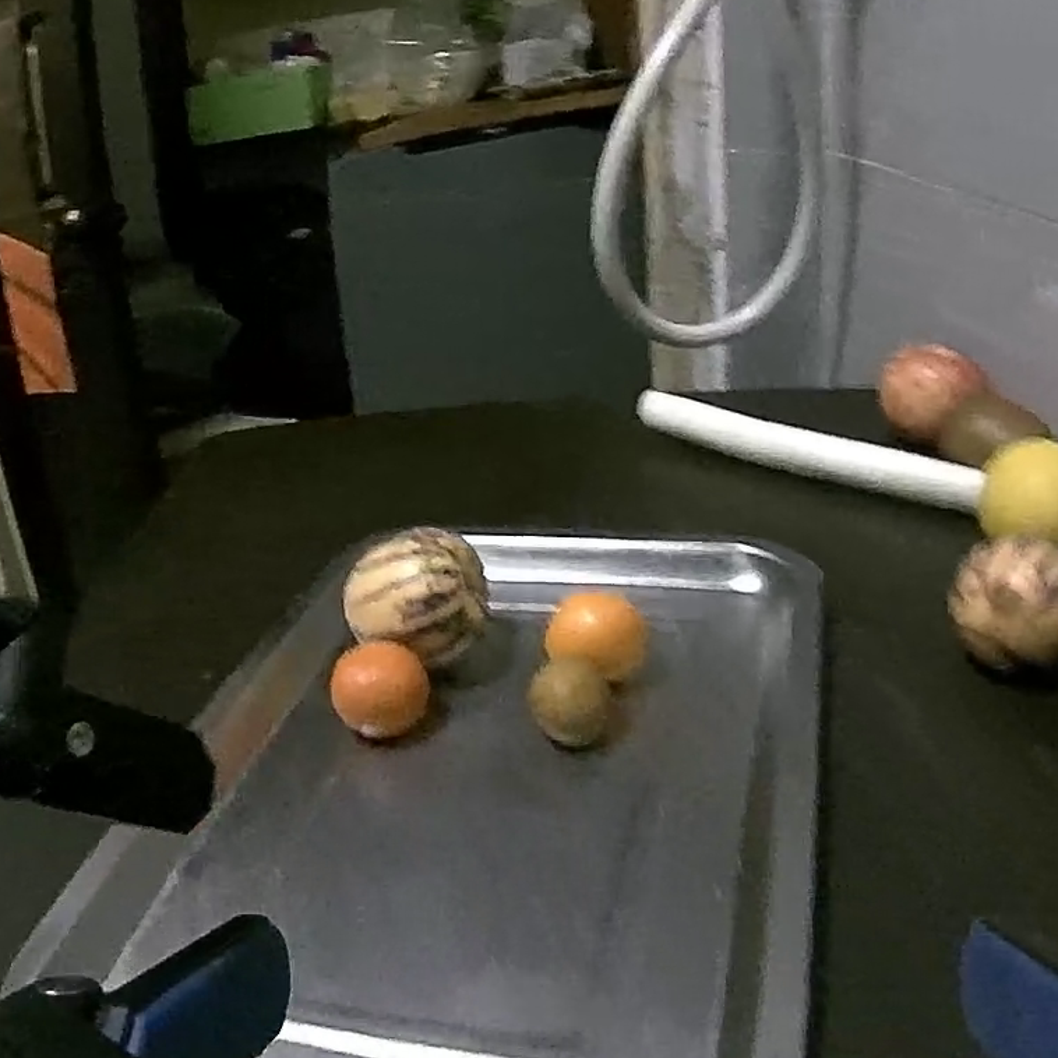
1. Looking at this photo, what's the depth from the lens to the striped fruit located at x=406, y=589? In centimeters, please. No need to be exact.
35 cm
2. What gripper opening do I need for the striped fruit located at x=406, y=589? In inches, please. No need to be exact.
2 in
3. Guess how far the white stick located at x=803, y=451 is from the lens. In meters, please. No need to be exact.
0.51 m
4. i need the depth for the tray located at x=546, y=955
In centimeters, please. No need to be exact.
27 cm
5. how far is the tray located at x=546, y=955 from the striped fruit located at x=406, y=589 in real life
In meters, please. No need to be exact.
0.14 m
